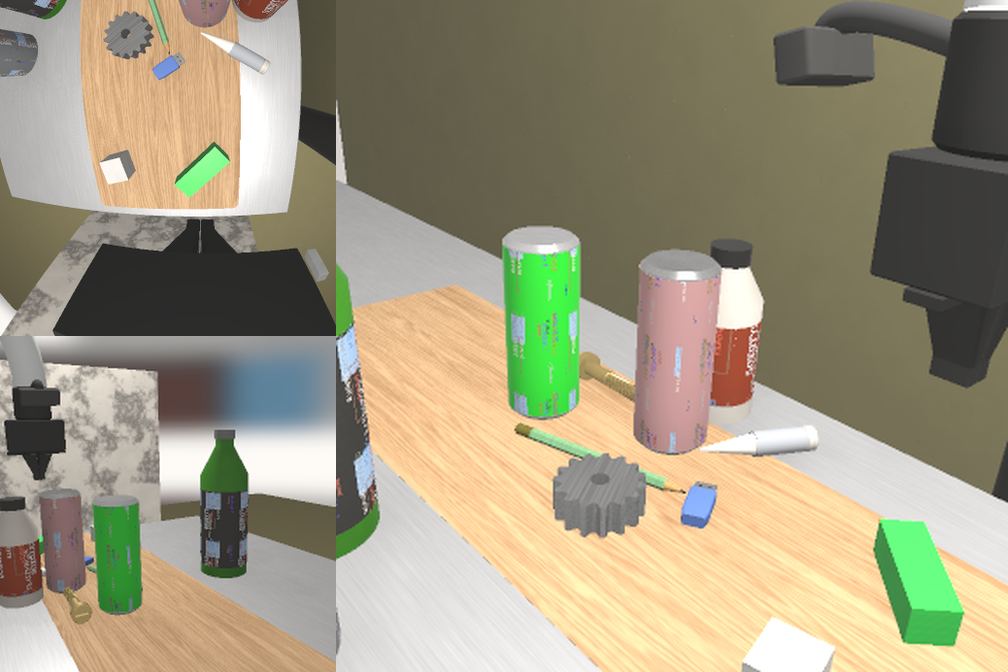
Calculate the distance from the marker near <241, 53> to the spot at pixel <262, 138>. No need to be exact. 0.11 metres
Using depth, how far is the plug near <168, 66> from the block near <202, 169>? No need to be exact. 0.12 metres
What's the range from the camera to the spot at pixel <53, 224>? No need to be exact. 1.66 metres
